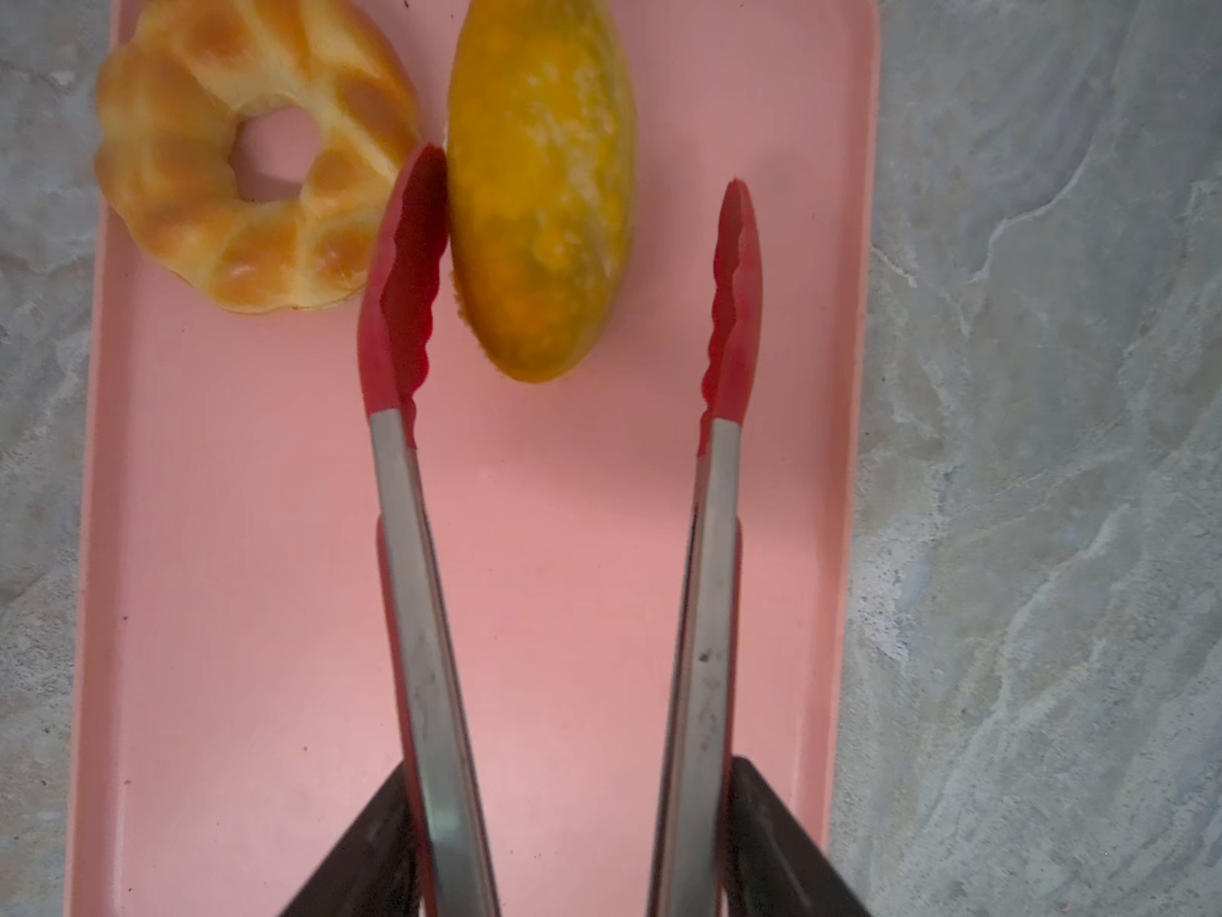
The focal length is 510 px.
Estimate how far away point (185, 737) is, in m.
0.190
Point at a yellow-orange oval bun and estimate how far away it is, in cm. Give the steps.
Pixel: (544, 119)
Opposite edges: (449, 191), (633, 191)
Size in pixels = 633 - 449 = 184 px
Actual size ~ 4.3 cm
Depth = focal length * actual size / size in pixels = 510 * 4.3 / 184 = 11.9 cm
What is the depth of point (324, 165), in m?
0.165
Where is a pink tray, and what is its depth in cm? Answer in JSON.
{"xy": [233, 720], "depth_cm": 19.1}
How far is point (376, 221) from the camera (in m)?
0.167
